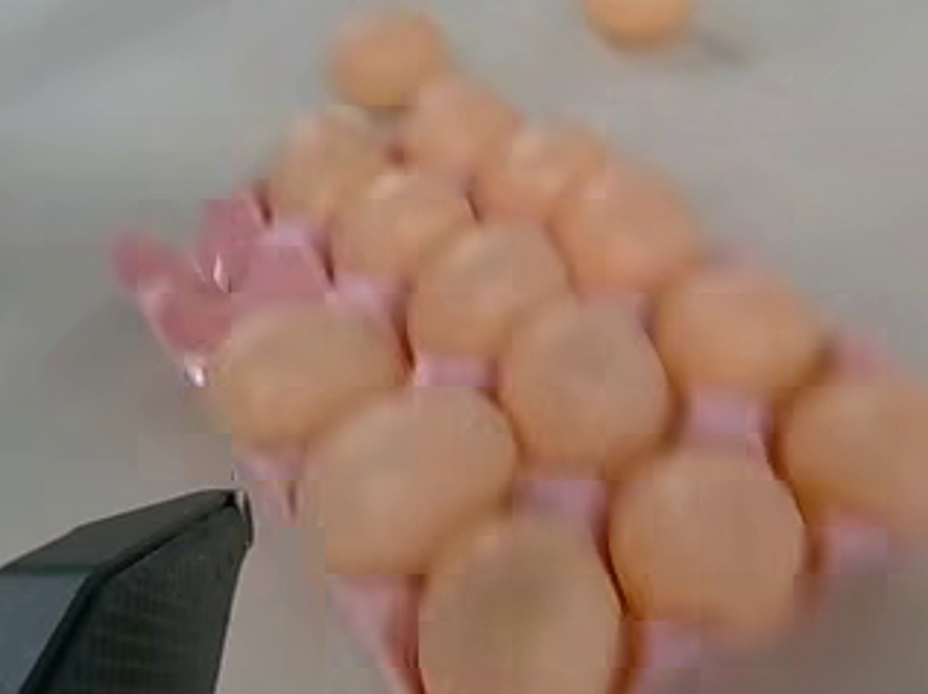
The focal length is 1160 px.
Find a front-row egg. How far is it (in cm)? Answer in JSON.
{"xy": [519, 610], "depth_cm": 22.0}
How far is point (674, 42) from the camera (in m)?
0.497
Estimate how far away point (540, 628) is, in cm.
21.9
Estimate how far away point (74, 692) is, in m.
0.068
